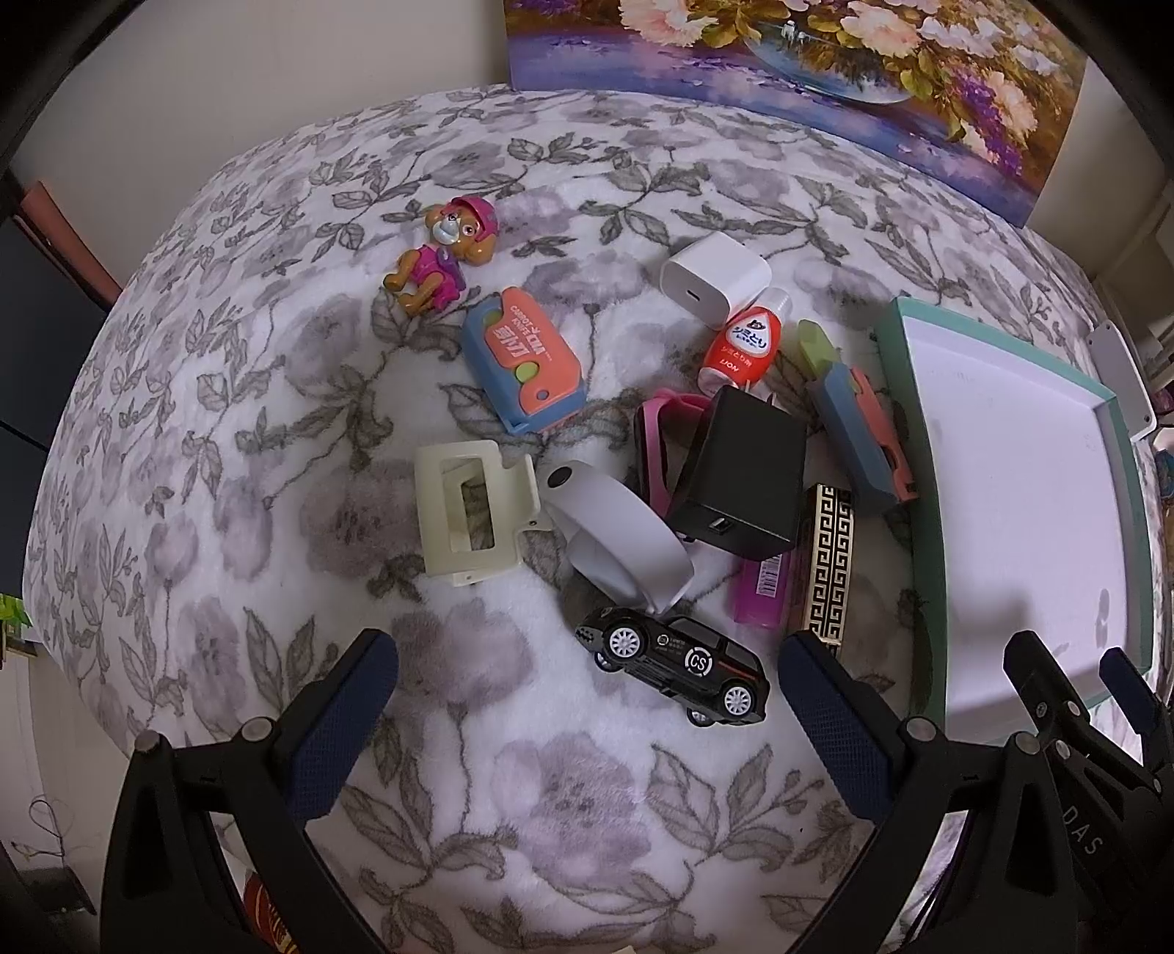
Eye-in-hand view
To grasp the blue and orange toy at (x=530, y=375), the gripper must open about 41 mm.
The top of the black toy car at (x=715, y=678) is 31 mm above the table.
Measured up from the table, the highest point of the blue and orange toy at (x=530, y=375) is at 20 mm.
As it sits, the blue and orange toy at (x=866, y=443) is 28 mm tall.
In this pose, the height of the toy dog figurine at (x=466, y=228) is 32 mm.
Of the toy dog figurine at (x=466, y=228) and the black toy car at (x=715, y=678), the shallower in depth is the black toy car.
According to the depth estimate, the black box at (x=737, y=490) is 137 mm from the camera.
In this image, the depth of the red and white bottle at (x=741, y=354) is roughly 181 mm.
